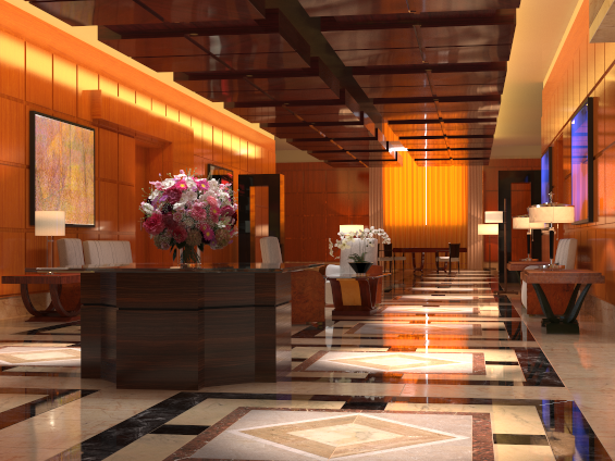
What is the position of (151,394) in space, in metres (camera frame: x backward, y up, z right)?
(-5.71, -0.97, -0.92)

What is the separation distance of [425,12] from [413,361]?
182 inches

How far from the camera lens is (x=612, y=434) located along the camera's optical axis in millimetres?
4444

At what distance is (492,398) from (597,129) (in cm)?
612

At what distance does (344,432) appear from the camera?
4527mm

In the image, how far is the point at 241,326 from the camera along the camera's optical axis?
6.12 m

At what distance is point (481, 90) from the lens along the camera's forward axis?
15130mm

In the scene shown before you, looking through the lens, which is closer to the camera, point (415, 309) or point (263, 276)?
point (263, 276)

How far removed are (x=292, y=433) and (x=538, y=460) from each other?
1173 millimetres

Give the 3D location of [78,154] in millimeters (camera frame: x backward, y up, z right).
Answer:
(-13624, 1064, -3217)

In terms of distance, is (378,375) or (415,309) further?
(415,309)

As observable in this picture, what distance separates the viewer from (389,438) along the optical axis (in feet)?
14.3

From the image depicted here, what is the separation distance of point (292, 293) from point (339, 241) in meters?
2.10

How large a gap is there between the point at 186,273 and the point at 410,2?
496 centimetres

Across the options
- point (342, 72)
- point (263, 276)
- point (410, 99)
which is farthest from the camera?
point (342, 72)

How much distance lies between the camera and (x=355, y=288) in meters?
11.8

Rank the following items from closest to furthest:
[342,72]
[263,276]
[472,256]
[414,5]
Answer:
[263,276], [414,5], [342,72], [472,256]

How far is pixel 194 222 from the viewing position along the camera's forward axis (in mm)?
6242

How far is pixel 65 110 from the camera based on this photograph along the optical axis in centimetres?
1333

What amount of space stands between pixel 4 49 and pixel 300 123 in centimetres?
884

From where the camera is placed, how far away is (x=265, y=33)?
11.0 m

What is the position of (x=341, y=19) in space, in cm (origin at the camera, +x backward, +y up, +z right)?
(-1070, 234, 37)

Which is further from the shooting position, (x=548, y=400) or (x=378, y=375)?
(x=378, y=375)
